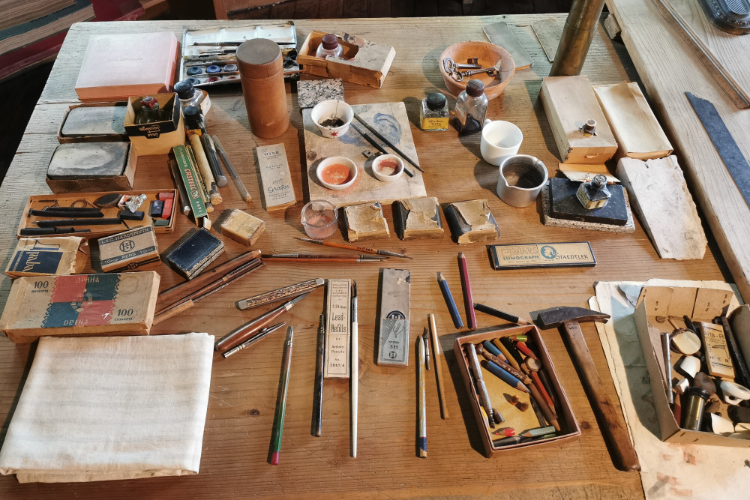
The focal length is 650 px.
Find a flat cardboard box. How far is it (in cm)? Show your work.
Pixel: (505, 389)
Edges: (474, 333), (547, 443)
Size in the image = √((547 - 474)² + (443 - 333)²) = 132 px
True size ≈ 15.6 cm
Depth = focal length × true size / size in the image = 650 × 15.6 / 132 = 76.8 cm
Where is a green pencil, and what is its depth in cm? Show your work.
Pixel: (281, 401)
Edges: (274, 464), (290, 326)
Size in the image = √((290 - 274)² + (464 - 326)²) = 139 px
True size ≈ 16.0 cm
Depth = focal length × true size / size in the image = 650 × 16.0 / 139 = 74.8 cm
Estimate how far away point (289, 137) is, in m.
1.03
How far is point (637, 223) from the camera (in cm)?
94.7
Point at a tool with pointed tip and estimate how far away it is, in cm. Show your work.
Pixel: (592, 378)
Edges: (559, 307), (633, 469)
Size in the image = √((633 - 559)² + (469 - 307)²) = 178 px
True size ≈ 21.5 cm
Depth = focal length × true size / size in the image = 650 × 21.5 / 178 = 78.5 cm
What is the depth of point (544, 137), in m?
1.05
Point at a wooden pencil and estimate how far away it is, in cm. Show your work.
Pixel: (421, 395)
Edges: (420, 335), (424, 456)
Size in the image = √((424 - 420)² + (456 - 335)²) = 121 px
True size ≈ 14.4 cm
Depth = focal length × true size / size in the image = 650 × 14.4 / 121 = 77.4 cm
